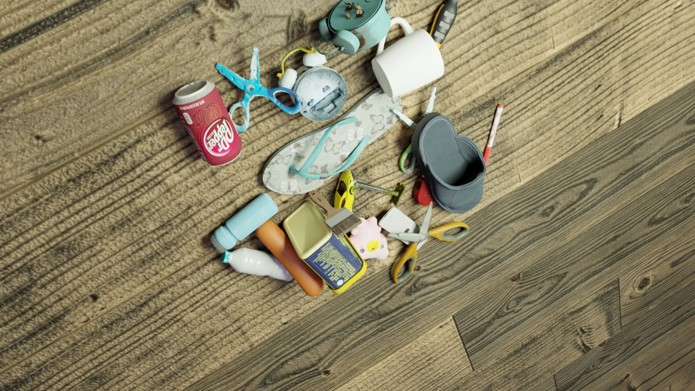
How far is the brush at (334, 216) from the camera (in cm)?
81.5
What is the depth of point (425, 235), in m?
0.992
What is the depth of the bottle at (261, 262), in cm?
87.6
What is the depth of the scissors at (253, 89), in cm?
72.6
